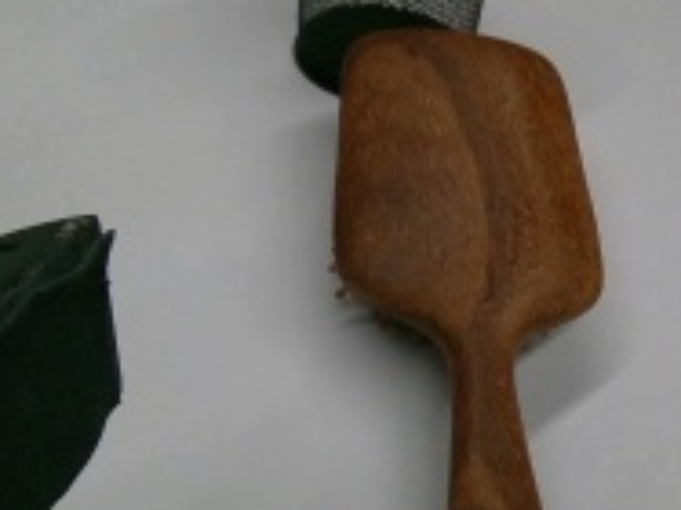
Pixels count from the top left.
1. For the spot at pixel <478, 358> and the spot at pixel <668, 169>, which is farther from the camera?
the spot at pixel <668, 169>
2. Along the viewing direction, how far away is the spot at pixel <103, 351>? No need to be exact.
91 millimetres
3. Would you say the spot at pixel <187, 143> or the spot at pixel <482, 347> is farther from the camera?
the spot at pixel <187, 143>
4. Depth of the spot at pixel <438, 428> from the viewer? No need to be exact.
222 millimetres
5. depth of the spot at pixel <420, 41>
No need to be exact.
278 millimetres
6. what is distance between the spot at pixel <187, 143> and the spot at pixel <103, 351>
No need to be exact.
228 millimetres
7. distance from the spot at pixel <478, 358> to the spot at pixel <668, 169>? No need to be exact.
174 millimetres
